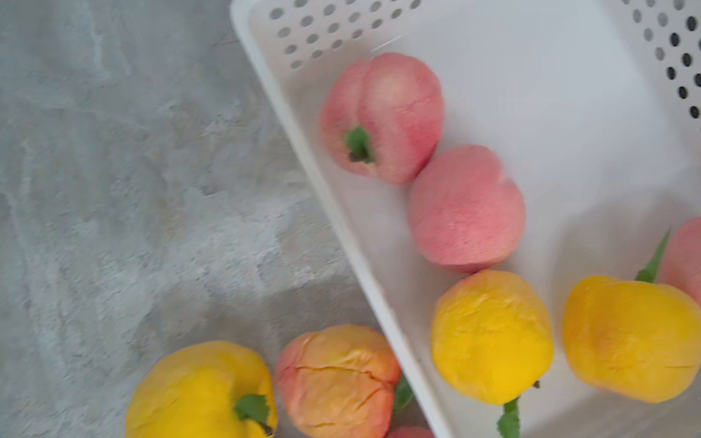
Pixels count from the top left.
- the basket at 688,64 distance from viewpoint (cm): 24.9
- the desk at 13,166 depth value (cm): 32.7
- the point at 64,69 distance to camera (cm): 33.5
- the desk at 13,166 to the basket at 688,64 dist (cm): 44.2
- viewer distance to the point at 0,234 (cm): 32.0
